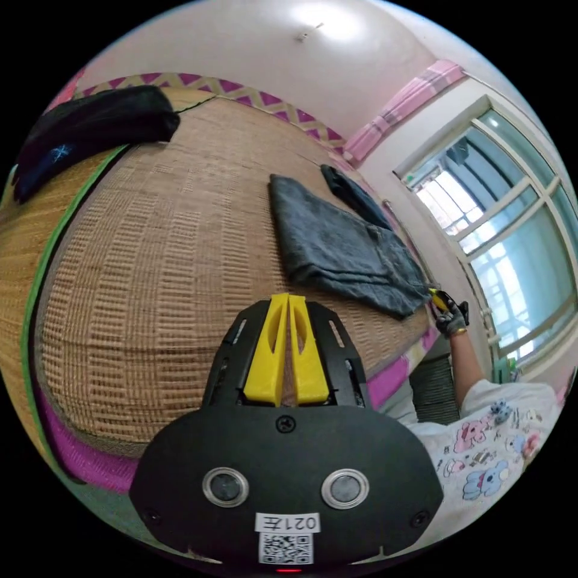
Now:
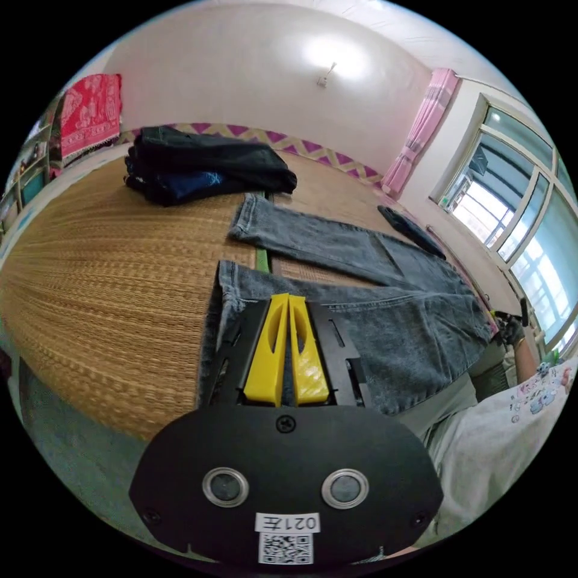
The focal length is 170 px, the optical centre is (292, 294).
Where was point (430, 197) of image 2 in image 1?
[394, 171]
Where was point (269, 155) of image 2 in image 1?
[149, 96]
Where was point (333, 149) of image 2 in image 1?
[295, 105]
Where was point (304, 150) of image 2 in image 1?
[260, 102]
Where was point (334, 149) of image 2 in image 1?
[296, 106]
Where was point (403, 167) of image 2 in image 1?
[370, 136]
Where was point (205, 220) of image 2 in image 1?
out of view
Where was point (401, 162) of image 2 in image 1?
[370, 130]
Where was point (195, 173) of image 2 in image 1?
out of view
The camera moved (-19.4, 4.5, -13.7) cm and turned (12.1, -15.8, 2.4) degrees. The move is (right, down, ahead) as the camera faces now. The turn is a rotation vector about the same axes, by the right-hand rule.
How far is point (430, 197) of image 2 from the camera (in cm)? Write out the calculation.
Same point in image 1: (394, 171)
Lens distortion: too large to triangulate
Depth ≈ 127.6 cm
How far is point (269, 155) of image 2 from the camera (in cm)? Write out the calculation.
Same point in image 1: (149, 96)
Lens distortion: too large to triangulate
Depth ≈ 39.1 cm
